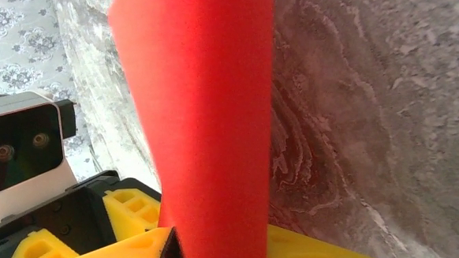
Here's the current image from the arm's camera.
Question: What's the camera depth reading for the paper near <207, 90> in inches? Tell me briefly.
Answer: The paper near <207, 90> sits about 2.1 inches away.

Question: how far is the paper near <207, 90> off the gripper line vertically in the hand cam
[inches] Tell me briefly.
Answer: The paper near <207, 90> is 2.1 inches up.

